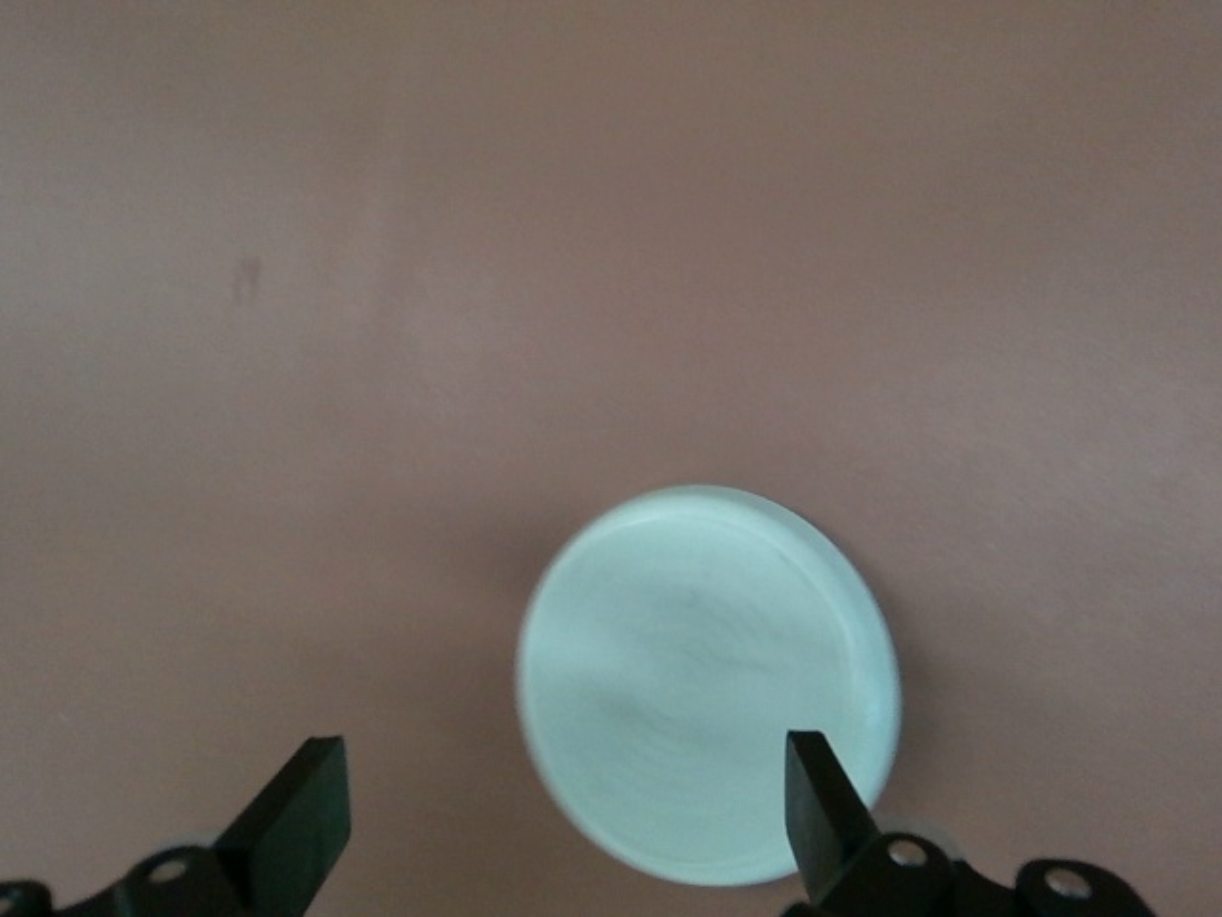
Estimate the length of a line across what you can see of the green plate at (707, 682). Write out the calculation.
Real span ~ 18.3 cm
Edge pixels: (561, 807), (850, 566)
Apparent span = sqrt((850 - 561)**2 + (807 - 566)**2) = 376 px
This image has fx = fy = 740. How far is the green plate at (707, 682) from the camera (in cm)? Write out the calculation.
Distance = focal length * real span / apparent span = 740 * 18.3 / 376 = 36.0 cm
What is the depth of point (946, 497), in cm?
32.3
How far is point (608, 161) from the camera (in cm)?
38.9
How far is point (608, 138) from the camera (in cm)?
39.0
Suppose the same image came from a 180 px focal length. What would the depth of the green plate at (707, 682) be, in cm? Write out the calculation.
Distance = focal length * real span / apparent span = 180 * 18.3 / 376 = 8.8 cm
